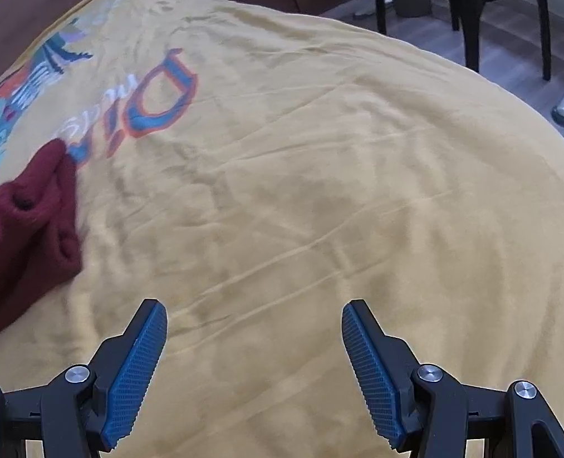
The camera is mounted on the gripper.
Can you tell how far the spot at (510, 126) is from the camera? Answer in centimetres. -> 24.7 cm
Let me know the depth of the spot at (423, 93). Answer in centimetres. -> 29.9 cm
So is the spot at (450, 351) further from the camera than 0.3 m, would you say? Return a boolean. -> false
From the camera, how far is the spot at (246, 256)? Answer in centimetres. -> 24.5 cm
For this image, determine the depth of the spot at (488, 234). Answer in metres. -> 0.204 m
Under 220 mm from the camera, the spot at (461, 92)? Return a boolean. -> false
